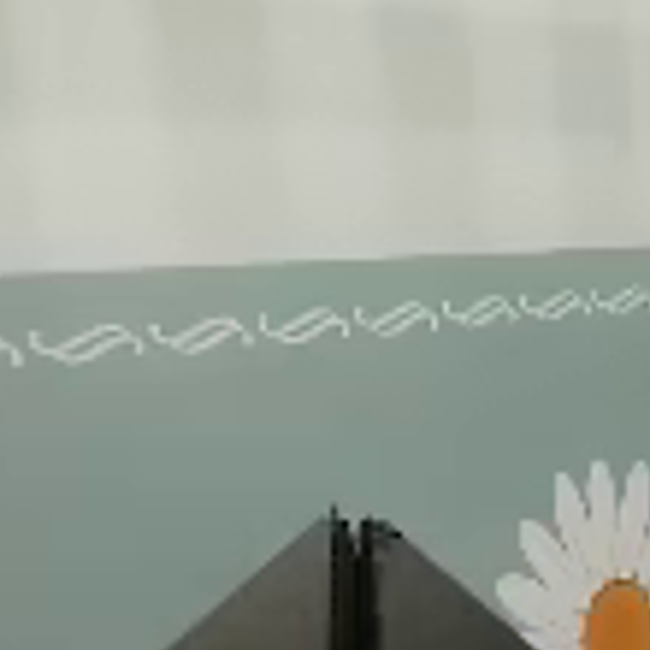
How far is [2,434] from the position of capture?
347 mm

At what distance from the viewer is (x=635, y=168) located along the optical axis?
49.6cm

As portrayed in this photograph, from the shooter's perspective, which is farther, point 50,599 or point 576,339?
point 576,339

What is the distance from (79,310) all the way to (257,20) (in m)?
0.102

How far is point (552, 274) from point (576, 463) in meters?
0.063

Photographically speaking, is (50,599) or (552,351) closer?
(50,599)

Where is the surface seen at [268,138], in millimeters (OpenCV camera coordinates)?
(-16, -53, 404)

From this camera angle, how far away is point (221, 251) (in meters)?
0.390

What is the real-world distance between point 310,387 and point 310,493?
30 mm

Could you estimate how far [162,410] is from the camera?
0.374 m

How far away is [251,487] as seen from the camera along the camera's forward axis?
15.27 inches

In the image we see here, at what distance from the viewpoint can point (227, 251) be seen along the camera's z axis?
15.42 inches

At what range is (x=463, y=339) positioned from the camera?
1.445 feet

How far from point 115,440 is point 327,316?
0.254 ft

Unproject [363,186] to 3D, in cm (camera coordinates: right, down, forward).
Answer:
(1.1, -4.1, 42.2)

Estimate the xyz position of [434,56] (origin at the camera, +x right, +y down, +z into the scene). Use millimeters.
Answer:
(34, -84, 444)

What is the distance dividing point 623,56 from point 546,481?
0.155 meters

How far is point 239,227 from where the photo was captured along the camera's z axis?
39.5 cm

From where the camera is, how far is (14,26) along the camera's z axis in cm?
36.0

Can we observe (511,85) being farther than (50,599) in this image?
Yes

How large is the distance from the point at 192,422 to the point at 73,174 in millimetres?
72
